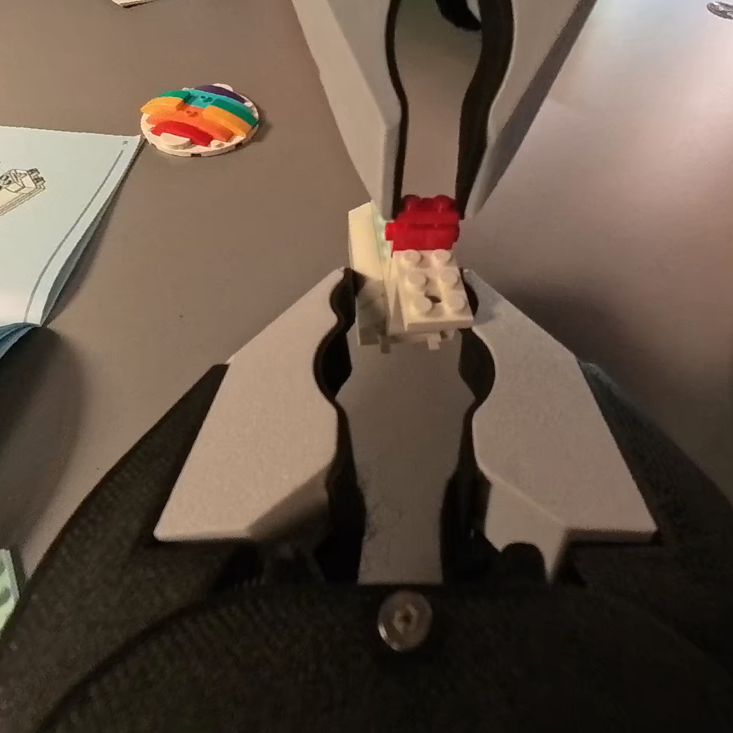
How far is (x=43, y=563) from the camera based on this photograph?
68 millimetres

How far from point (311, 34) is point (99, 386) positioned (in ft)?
0.498

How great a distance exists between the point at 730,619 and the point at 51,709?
0.077 m

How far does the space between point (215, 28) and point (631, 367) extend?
1.173ft

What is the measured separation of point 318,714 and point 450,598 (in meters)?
0.017

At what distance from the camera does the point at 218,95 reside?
0.839ft

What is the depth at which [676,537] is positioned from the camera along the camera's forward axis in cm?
6.1

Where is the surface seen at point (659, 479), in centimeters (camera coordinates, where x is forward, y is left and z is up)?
(6.8, -4.7, -1.7)

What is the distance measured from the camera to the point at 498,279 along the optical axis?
0.206 meters

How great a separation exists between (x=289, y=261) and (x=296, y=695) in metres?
0.184

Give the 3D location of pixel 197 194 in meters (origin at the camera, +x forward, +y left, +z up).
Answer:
(0.230, 0.085, 0.091)

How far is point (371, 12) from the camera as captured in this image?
0.073 metres

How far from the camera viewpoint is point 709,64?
30.6 centimetres

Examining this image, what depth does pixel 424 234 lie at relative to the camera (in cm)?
11.0

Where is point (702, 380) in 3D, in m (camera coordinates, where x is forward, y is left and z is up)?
(0.181, -0.147, -0.005)

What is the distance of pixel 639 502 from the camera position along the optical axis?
66mm

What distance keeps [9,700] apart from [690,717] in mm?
70

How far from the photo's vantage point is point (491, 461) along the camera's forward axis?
73 millimetres
